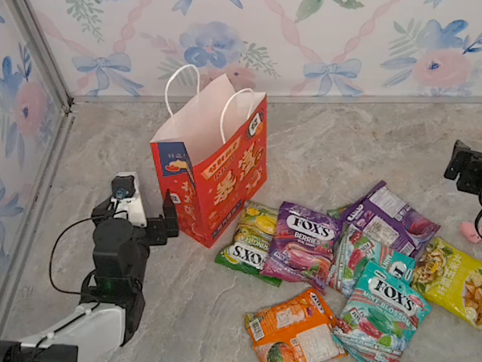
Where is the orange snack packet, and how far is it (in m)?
(290, 335), 0.833 m
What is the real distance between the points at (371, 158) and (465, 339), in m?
0.42
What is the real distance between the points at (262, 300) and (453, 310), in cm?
34.9
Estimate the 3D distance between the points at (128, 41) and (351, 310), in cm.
77.6
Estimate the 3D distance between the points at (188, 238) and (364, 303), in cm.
36.9
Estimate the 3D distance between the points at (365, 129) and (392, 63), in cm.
17.7
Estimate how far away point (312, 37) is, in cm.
113.1
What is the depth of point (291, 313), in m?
0.86
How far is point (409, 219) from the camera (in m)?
0.98
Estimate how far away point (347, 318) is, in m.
0.84
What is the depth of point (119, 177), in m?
0.76
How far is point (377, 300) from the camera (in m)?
0.86
